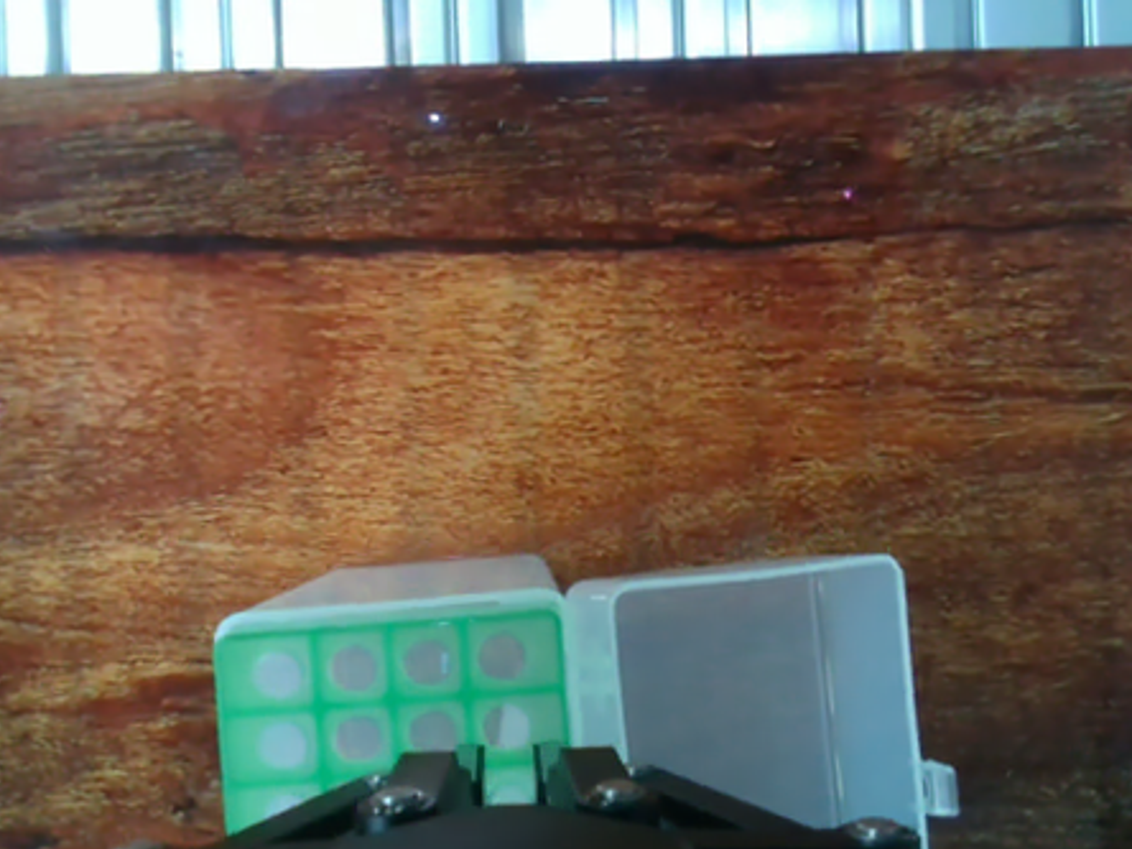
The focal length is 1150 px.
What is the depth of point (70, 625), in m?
0.41
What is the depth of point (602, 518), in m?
0.41
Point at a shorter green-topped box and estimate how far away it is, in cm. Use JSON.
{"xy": [393, 661], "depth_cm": 27.5}
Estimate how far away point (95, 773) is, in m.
0.41
